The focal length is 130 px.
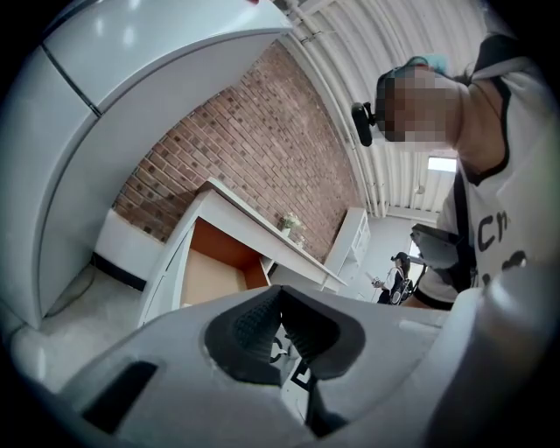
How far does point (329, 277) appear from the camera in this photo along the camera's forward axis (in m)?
0.821

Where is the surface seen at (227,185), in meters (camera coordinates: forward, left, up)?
(0.860, 0.364, 0.244)

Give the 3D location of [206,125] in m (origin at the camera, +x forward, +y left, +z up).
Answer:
(0.675, 0.481, 0.617)

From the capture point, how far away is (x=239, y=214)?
38.1cm

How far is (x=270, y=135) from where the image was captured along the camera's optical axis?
0.989 metres

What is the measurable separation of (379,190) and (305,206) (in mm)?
1736

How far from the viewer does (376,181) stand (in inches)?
80.24

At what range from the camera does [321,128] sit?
1.385 metres

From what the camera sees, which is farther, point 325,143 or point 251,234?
point 325,143

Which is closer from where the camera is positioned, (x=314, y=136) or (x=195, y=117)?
(x=195, y=117)

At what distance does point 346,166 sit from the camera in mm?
1908

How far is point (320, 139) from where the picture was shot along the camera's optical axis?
4.600 feet

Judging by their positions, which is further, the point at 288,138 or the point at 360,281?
the point at 360,281

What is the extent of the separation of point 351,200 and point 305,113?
5.382 ft

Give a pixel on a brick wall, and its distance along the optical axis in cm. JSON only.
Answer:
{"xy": [262, 131], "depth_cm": 93.3}

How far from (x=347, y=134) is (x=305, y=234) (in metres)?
1.515

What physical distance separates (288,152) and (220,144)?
2.016 feet

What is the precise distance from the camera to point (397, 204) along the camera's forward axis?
2554 mm
